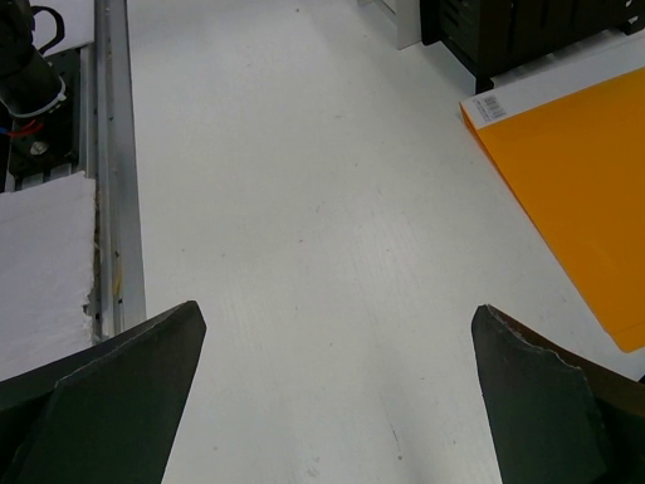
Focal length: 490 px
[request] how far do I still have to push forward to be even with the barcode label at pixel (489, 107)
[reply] 29.8 cm from the fingertips.
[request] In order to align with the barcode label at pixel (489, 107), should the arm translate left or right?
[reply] Easy: right.
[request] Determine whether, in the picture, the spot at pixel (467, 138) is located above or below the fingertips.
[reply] The spot at pixel (467, 138) appears above the fingertips in the picture.
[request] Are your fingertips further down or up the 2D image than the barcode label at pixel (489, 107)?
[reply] In the 2D image, the fingertips appear further down.
